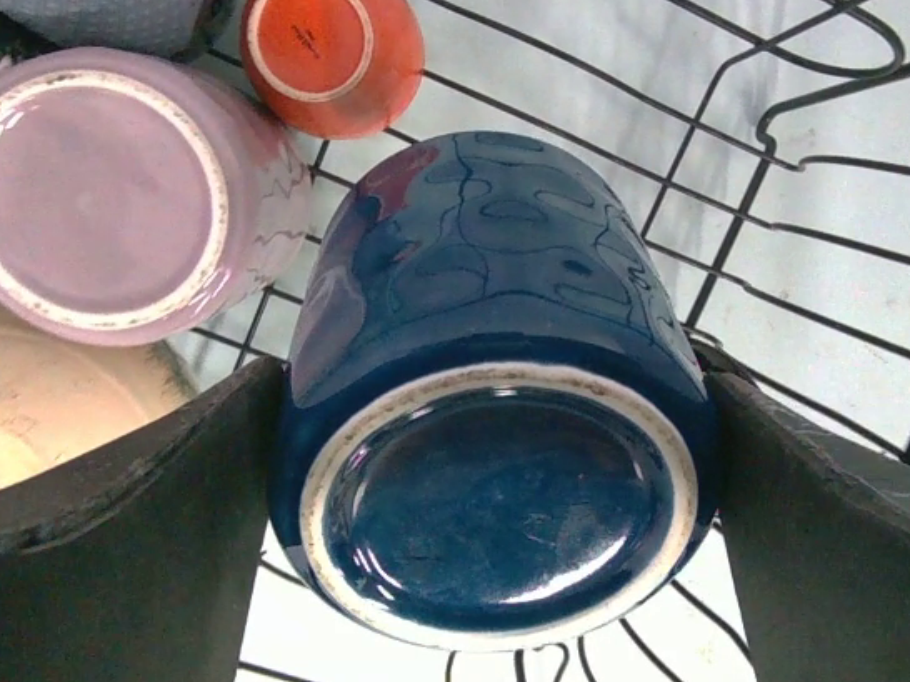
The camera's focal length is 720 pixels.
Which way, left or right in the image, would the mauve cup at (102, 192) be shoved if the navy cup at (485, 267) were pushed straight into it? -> Left
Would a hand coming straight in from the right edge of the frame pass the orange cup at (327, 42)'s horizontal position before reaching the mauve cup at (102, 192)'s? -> Yes
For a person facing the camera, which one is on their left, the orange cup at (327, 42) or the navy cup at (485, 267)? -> The navy cup
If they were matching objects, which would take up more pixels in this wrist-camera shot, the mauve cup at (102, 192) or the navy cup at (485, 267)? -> The navy cup
